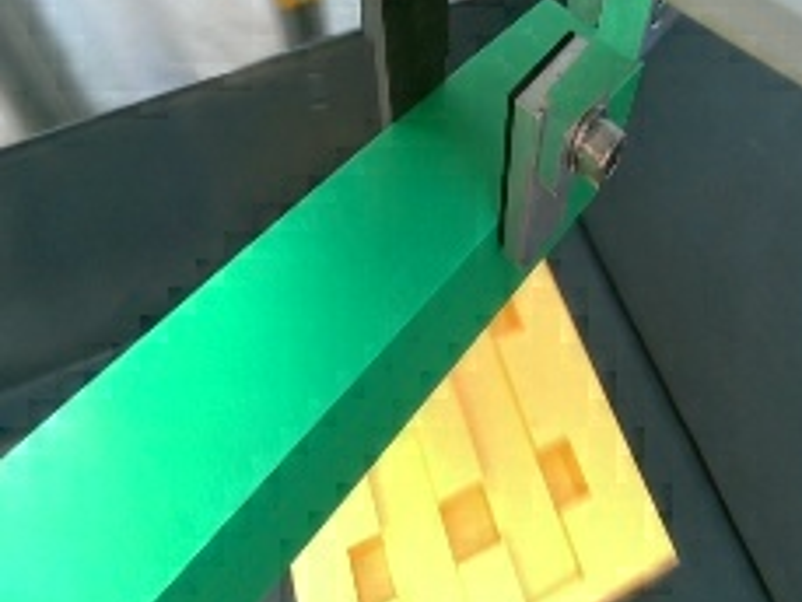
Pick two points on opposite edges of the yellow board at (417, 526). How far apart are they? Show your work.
Physical size ≈ 22.2 cm
Edges: (299, 593), (610, 417)
Apparent size = √((610 - 299)² + (593 - 417)²) = 357 px
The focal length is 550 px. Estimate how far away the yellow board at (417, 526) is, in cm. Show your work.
Distance from the camera = focal length × physical size / apparent size = 550 × 22.2 / 357 = 34.2 cm
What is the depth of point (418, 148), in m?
0.156
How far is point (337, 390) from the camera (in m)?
0.118
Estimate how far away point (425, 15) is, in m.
0.149
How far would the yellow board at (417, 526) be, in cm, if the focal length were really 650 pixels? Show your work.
Distance from the camera = focal length × physical size / apparent size = 650 × 22.2 / 357 = 40.4 cm
